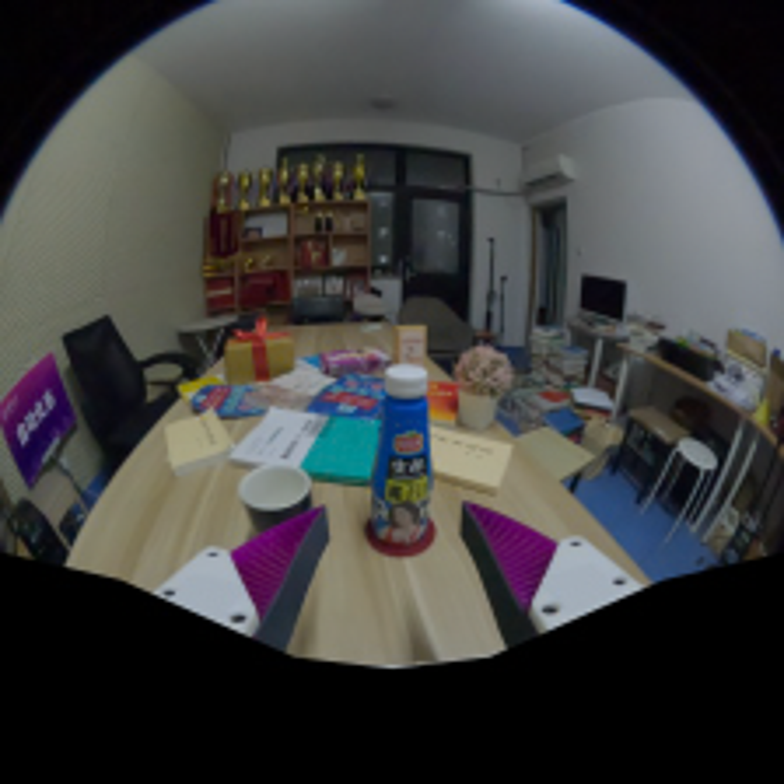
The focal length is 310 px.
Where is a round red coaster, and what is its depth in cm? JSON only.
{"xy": [400, 547], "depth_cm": 33.3}
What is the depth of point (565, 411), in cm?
187.7
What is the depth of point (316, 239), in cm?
293.8
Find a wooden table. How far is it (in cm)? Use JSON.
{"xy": [386, 603], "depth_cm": 26.0}
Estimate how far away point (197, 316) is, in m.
2.65
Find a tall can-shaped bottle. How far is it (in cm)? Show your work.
Pixel: (404, 442)
Opposite edges: (379, 460), (428, 460)
Span in the image = 428 − 379 = 49 px
Physical span ≈ 5.0 cm
Depth = focal length × physical span ÷ span in the image = 310 × 5.0 ÷ 49 = 31.6 cm
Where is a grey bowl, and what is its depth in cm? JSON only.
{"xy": [278, 495], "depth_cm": 33.8}
